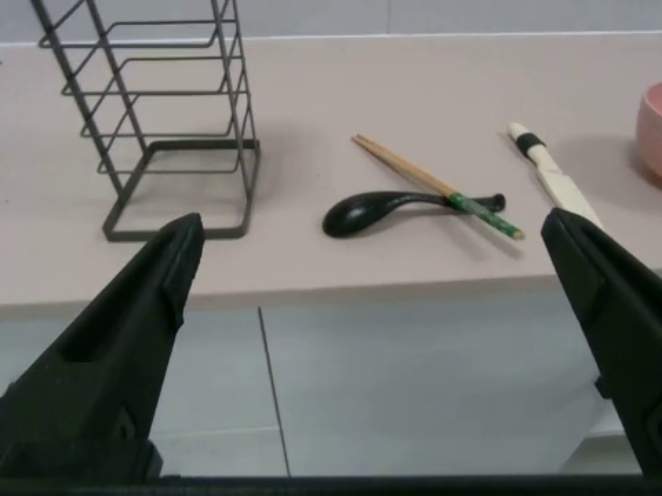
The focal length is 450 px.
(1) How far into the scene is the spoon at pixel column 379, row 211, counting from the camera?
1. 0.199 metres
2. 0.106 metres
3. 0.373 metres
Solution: 3.
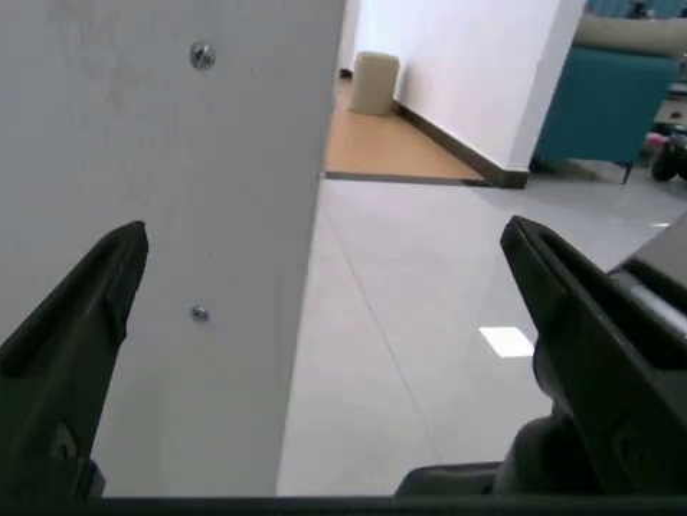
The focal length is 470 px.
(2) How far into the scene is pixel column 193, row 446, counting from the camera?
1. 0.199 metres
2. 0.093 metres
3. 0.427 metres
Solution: 3.
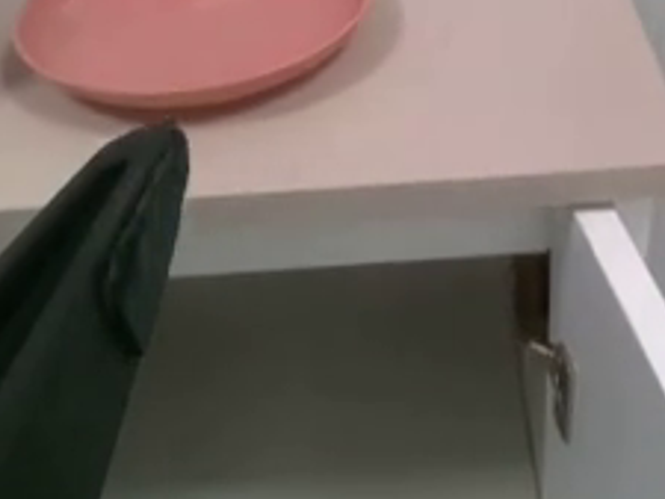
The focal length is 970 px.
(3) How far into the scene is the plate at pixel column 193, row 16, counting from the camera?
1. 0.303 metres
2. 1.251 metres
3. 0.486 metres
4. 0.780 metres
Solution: 3.
